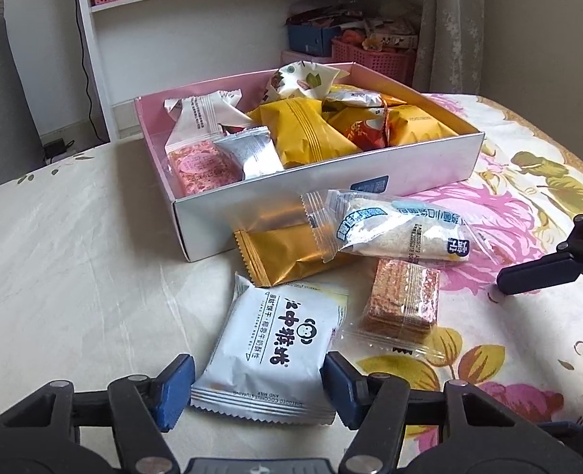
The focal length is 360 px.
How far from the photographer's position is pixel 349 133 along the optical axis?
26.1 centimetres

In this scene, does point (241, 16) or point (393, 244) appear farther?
point (241, 16)

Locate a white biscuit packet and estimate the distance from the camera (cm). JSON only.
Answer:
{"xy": [275, 341], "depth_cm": 15.0}

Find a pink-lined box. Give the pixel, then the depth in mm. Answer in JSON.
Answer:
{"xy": [261, 197], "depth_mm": 199}

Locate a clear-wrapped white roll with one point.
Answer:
[399,234]

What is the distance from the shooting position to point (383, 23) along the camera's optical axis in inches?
34.94

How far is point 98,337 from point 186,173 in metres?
0.119

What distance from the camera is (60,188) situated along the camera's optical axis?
10.25 inches

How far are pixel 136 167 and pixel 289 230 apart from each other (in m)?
0.164

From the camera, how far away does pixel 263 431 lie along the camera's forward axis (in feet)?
0.440

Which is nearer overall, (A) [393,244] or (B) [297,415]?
(B) [297,415]

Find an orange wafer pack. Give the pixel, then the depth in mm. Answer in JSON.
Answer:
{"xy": [404, 300], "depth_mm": 166}

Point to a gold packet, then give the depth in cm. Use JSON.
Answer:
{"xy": [285, 254], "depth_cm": 18.9}

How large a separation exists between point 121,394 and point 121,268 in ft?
0.437

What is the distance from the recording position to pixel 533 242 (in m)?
0.233

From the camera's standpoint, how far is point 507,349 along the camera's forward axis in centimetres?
16.6

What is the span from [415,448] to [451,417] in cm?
7.8

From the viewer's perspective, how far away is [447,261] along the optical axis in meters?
0.212

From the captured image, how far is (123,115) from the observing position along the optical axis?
1.033 metres

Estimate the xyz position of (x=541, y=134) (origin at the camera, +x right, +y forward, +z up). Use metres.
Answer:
(0.371, 0.417, 0.162)

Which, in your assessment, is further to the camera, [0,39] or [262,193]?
[0,39]

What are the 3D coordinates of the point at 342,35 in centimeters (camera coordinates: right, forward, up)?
(16.8, 97.6, 62.8)
